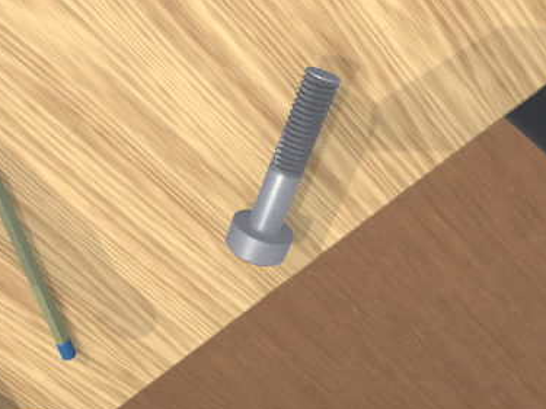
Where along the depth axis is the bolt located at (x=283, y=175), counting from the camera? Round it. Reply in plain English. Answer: Estimated at 0.25 metres.
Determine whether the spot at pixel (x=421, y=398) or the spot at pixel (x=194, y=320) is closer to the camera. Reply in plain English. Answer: That's the spot at pixel (x=194, y=320).
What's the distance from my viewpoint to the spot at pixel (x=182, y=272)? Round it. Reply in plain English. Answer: It's about 0.30 metres away.
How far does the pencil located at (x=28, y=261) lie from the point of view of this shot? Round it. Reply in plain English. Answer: Looks like 0.29 metres.
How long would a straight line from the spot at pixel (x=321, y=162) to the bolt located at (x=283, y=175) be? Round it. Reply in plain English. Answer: 0.03 metres or so.
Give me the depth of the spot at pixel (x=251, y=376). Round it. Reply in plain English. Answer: Looks like 1.35 metres.
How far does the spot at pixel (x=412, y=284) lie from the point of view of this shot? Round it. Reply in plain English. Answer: That's 1.23 metres.
